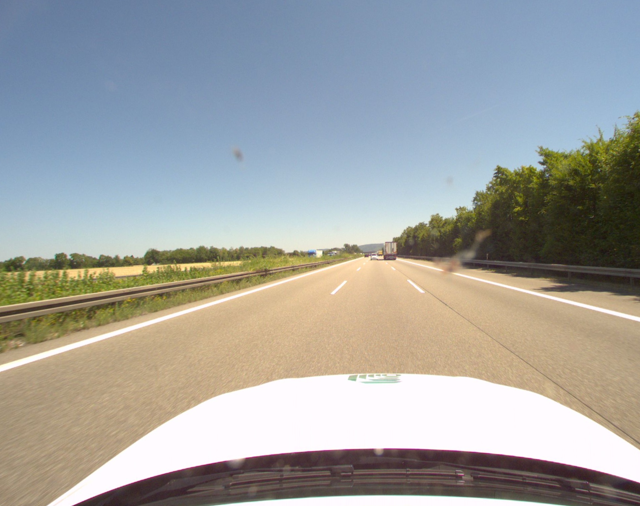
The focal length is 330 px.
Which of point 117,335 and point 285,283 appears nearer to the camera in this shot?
point 117,335

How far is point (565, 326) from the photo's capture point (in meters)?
5.78

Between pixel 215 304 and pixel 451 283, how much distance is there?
1063 cm

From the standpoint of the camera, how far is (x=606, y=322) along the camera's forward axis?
6.00m

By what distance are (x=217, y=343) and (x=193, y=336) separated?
0.84m

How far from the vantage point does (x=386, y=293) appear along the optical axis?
39.8ft

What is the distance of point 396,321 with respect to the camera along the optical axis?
23.4ft

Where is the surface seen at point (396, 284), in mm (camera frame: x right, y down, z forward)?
(3838, 1522, 15654)

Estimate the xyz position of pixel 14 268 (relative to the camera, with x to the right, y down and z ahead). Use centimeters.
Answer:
(-677, 35, 856)

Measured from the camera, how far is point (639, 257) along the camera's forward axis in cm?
1157

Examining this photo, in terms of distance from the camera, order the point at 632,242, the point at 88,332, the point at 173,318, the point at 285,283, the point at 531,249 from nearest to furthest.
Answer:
1. the point at 88,332
2. the point at 173,318
3. the point at 632,242
4. the point at 285,283
5. the point at 531,249

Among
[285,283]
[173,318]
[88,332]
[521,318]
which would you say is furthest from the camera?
[285,283]

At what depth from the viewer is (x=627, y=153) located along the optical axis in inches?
486

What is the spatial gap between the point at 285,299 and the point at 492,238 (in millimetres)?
24509

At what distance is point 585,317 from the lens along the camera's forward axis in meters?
6.44

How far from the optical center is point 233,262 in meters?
18.2

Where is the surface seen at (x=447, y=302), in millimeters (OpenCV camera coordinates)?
(3835, 1488, 9353)

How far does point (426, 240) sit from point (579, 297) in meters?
63.6

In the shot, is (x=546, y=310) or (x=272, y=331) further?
(x=546, y=310)

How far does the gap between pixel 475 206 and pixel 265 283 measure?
96.4 ft

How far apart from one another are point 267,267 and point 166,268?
766cm

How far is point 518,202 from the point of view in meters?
24.1

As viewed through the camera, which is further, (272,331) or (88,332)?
(88,332)
